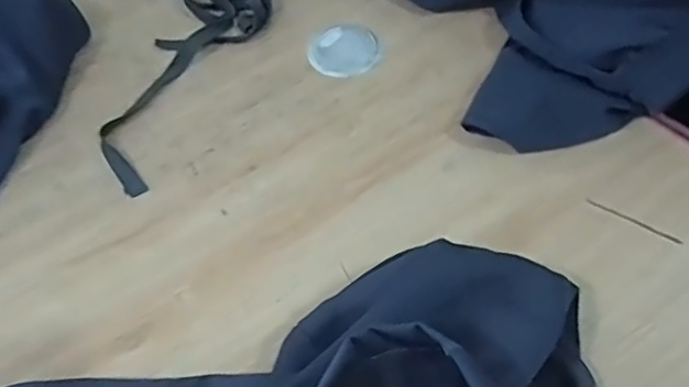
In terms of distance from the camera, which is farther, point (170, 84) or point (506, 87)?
point (170, 84)

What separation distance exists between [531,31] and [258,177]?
25.4 cm

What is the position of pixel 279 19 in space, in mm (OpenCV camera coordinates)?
(-63, -167, 608)

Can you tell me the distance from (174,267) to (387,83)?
23.8cm

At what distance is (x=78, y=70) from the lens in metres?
0.580

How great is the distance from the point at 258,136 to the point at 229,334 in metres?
0.170

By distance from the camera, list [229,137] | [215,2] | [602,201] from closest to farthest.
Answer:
[602,201], [229,137], [215,2]

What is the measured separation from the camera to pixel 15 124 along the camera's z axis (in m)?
0.539

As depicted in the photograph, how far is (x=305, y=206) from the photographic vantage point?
1.604ft

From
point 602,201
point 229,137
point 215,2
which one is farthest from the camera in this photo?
point 215,2

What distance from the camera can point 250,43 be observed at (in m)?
0.590

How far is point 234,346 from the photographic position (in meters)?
0.430

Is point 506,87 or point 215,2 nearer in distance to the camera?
point 506,87

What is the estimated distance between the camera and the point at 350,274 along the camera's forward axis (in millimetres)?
454

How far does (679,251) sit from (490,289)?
6.40 inches

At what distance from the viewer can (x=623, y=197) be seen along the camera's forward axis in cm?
46.3

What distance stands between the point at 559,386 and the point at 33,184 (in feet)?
1.401

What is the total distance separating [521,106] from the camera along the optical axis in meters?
0.492

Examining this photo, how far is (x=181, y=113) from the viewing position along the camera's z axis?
1.782 feet

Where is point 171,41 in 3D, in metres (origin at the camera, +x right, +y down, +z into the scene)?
(-0.162, -0.143, 0.593)

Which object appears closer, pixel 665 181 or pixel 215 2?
pixel 665 181

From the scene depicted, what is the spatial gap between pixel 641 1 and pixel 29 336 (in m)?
0.516

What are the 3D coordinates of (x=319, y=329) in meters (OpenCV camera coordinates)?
(-0.015, 0.084, 0.392)
